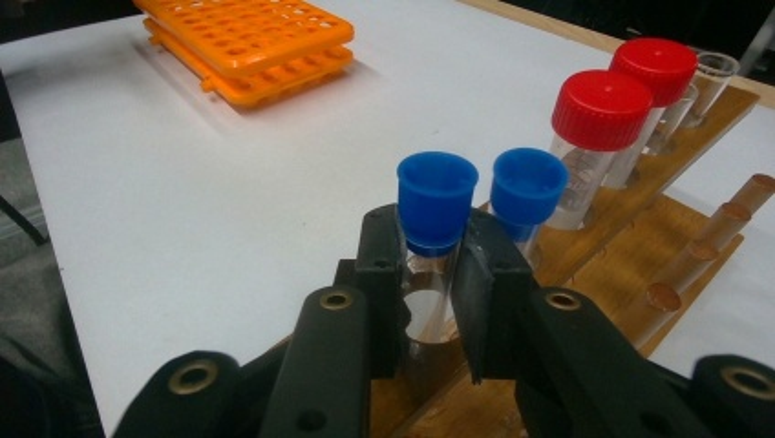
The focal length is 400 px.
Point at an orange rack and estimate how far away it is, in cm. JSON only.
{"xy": [260, 48], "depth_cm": 31.8}
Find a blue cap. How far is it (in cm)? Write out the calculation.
Pixel: (437, 176)
Edge pixels: (437, 152), (437, 256)
Apparent size = 256 − 152 = 104 px
Real size ≈ 2.2 cm
Depth = focal length × real size / apparent size = 400 × 2.2 / 104 = 8.5 cm
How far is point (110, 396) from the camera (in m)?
0.174
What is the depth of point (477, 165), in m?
0.284
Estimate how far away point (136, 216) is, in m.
0.252
